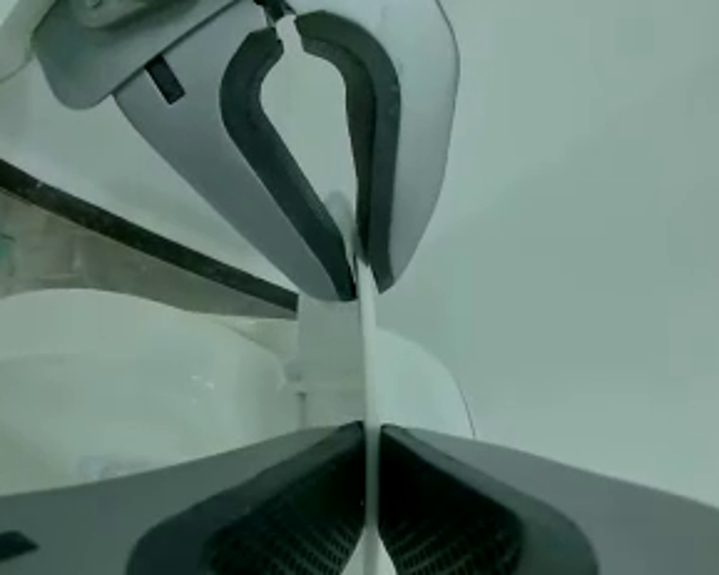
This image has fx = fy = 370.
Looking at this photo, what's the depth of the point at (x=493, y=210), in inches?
32.8 inches
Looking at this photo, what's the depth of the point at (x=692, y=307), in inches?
18.9 inches
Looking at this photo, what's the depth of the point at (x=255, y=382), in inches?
17.7 inches
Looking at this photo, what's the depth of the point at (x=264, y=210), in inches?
4.4 inches
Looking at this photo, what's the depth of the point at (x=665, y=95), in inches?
22.6 inches
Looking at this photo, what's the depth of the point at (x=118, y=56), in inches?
3.1 inches
